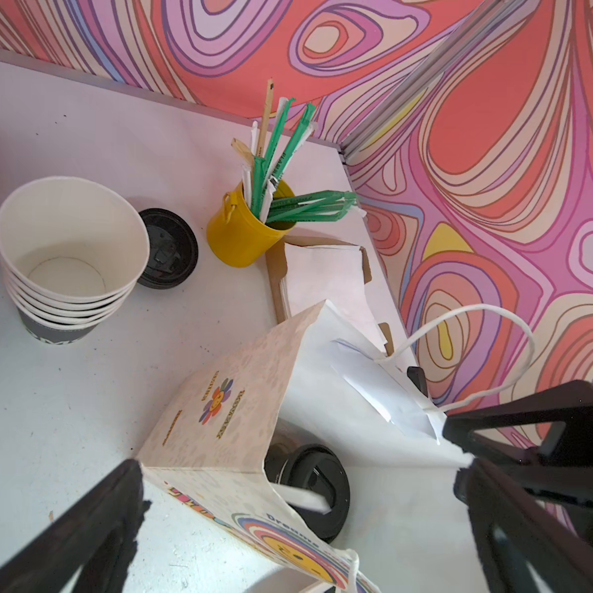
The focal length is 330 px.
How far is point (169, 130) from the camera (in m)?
0.53
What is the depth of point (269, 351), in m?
0.25
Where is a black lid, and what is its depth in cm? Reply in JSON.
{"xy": [174, 248], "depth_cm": 43.7}
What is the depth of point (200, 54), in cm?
53.6
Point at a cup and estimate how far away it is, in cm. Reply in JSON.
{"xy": [239, 237], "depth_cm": 46.5}
